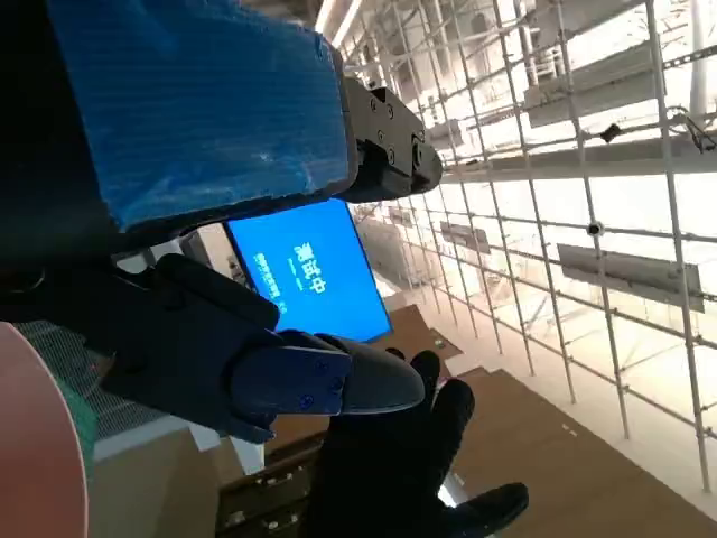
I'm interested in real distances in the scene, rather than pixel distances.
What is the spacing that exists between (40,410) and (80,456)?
1.55 inches

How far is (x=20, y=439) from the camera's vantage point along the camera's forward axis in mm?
274

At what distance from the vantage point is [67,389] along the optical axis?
46.9 cm

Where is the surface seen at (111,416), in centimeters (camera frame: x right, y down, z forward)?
(-69.1, 40.7, 122.6)

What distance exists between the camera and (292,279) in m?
1.260

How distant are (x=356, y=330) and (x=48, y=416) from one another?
3.550ft

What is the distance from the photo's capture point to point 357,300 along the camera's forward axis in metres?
1.335

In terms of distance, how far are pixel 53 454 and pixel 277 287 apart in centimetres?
96.9

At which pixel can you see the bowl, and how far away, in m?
[35,436], 0.278 m

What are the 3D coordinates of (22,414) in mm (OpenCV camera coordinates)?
(-211, 90, 275)

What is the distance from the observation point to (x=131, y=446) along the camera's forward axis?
4.099 ft

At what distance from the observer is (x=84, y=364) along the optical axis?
119.0 cm

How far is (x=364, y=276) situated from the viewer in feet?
4.376

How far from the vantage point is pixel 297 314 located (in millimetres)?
1275

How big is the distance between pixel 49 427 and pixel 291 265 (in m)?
0.978
